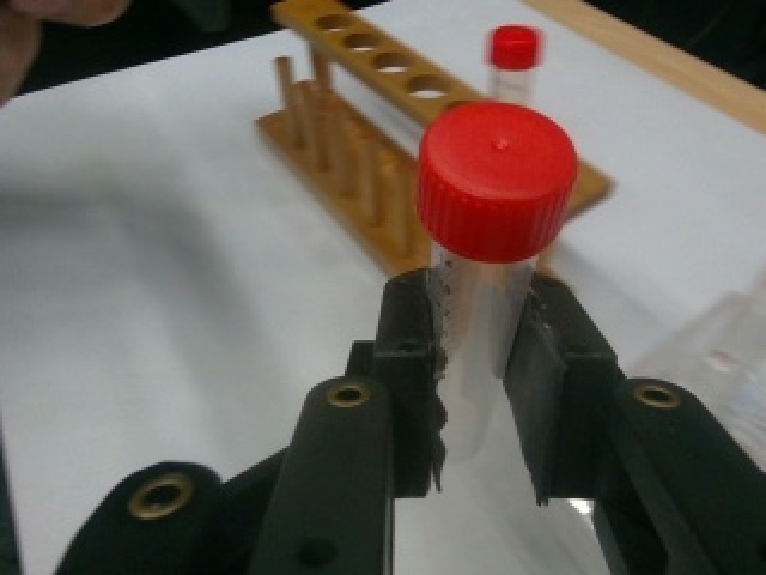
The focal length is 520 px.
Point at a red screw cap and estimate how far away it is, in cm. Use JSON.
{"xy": [515, 53], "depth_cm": 19.7}
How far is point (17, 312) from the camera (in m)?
0.273
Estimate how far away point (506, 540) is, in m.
0.206
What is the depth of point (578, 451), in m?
0.077
